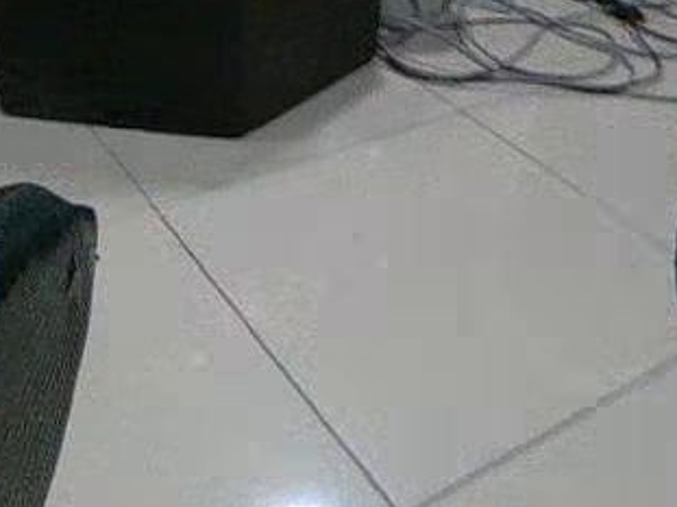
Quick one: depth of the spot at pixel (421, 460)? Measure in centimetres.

approx. 84.4 cm

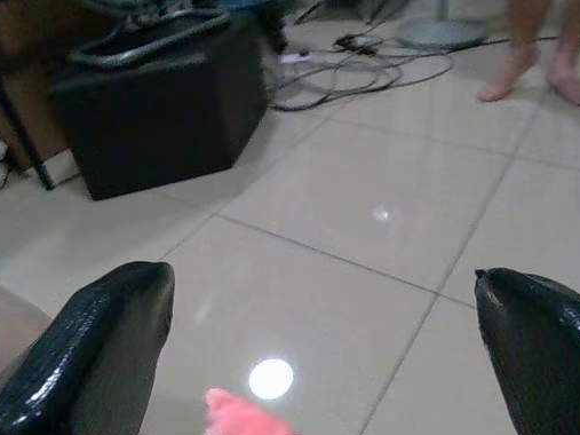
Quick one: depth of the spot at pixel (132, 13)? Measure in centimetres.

approx. 104.2 cm

